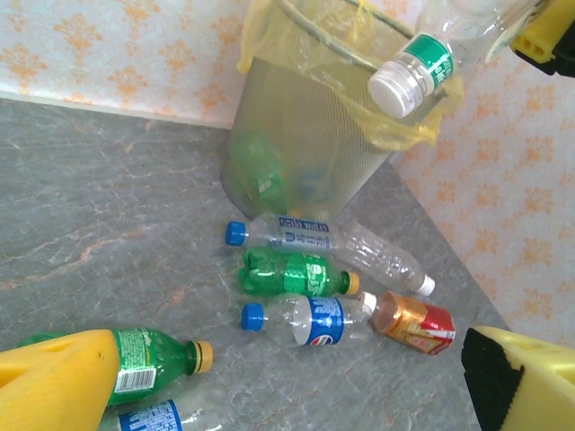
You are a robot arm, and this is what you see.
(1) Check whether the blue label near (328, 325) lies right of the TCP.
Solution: Yes.
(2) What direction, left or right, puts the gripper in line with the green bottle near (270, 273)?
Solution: Left.
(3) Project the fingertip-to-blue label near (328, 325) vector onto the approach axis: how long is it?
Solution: 23.7 centimeters.
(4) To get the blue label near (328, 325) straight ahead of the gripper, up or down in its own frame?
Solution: Down.
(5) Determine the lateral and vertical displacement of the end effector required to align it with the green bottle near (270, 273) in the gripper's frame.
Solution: Left by 2.0 centimeters; down by 17.2 centimeters.
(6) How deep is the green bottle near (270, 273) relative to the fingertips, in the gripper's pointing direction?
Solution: 28.0 centimeters.
